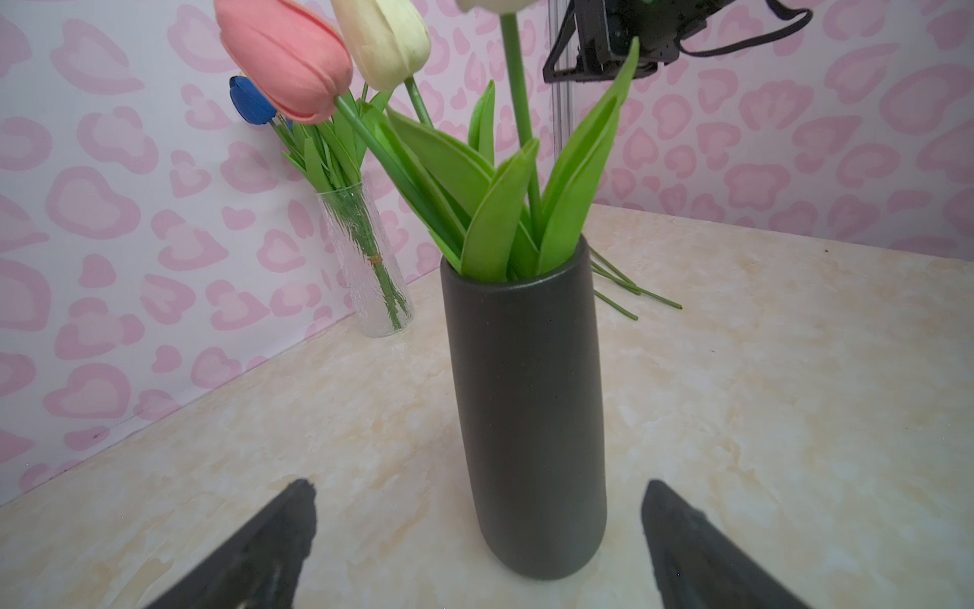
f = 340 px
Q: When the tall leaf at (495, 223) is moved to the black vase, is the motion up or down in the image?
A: down
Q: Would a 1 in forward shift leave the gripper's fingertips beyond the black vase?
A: no
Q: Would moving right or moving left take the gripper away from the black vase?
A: left
